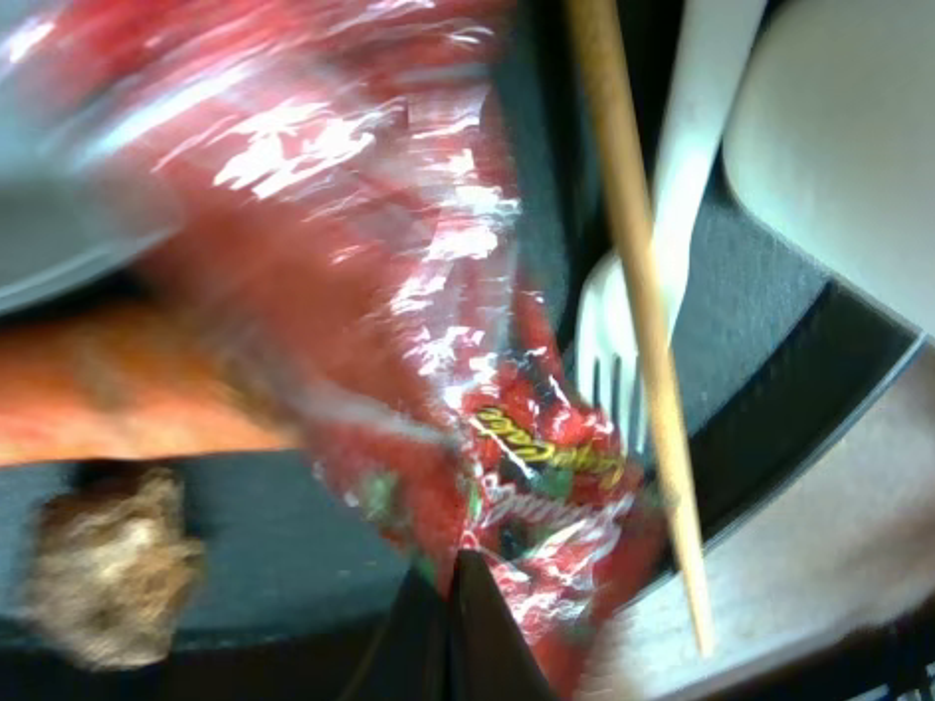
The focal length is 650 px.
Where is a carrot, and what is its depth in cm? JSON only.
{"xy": [100, 385], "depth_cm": 10.7}
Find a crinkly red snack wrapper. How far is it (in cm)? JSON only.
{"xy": [298, 111], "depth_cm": 10.1}
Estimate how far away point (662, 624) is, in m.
0.24
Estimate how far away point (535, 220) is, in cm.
14.4
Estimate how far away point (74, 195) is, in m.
0.11
